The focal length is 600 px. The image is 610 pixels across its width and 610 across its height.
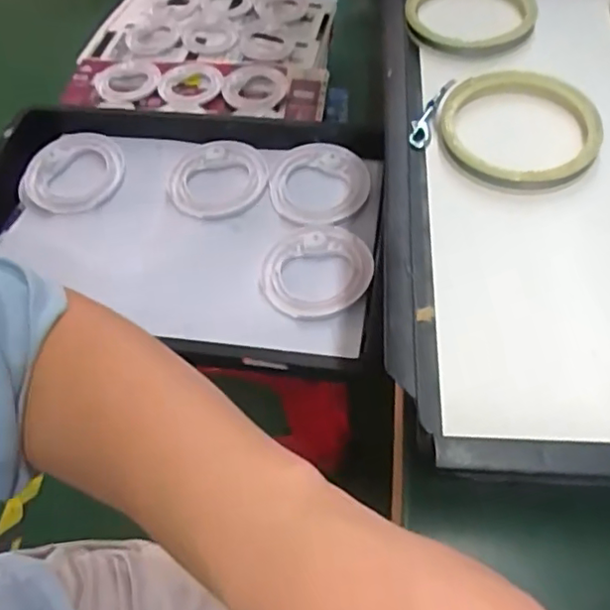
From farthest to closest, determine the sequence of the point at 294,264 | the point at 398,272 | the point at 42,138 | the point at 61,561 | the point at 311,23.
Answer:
the point at 311,23 > the point at 42,138 > the point at 294,264 > the point at 61,561 > the point at 398,272

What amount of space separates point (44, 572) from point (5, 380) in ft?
0.795

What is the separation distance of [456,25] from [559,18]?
20.0cm

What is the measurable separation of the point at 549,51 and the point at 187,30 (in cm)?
93.7

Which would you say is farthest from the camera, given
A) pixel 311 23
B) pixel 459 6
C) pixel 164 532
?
pixel 311 23

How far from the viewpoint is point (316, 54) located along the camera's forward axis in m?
1.443

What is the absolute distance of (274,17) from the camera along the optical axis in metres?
1.428

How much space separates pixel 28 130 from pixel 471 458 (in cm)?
82.0

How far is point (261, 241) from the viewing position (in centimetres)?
77.8

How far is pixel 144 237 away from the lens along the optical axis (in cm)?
81.2

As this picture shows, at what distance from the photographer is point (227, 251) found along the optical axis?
0.793m

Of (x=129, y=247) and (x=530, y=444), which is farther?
(x=129, y=247)

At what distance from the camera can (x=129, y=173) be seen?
832 mm

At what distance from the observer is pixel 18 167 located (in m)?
0.883

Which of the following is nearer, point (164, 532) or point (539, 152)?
point (164, 532)

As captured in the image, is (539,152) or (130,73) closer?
(539,152)

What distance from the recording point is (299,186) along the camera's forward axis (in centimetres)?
80.5

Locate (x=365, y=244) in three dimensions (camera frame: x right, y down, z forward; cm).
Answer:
(7.6, -7.8, 74.5)

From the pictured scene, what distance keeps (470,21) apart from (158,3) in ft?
3.774

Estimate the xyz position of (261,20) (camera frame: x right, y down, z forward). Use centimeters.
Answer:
(-10.9, -71.6, 145.3)

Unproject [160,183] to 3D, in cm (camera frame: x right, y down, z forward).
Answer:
(-19.8, -16.9, 82.3)

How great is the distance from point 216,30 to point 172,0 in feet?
0.664

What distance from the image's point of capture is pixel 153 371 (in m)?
0.311
